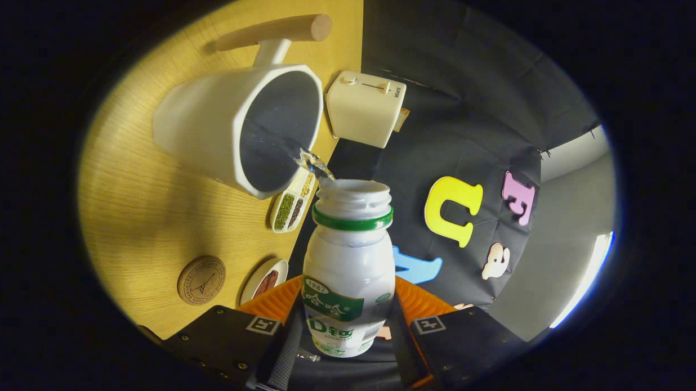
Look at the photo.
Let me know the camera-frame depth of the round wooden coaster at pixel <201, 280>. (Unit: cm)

Roughly 13.2 cm from the viewpoint.

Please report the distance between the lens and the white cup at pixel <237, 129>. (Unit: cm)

It's about 4.4 cm away.

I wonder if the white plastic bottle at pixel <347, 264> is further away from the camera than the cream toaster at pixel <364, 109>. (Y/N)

N

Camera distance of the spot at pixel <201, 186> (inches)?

The camera is 5.3 in from the spot at pixel <201, 186>.

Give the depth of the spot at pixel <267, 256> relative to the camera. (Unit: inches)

13.0 in, roughly.

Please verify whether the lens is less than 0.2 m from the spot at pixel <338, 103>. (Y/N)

N

